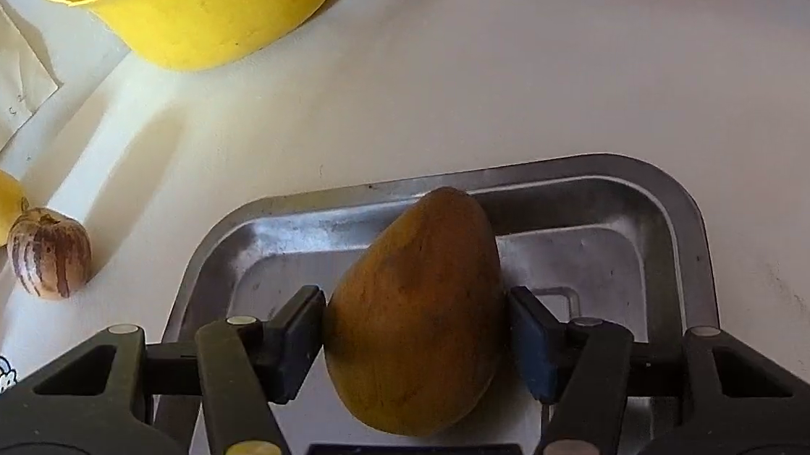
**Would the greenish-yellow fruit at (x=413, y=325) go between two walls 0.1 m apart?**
yep

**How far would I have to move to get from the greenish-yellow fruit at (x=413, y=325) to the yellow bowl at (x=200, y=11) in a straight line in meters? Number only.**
0.224

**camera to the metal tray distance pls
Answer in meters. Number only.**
0.172

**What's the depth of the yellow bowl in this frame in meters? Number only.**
0.267

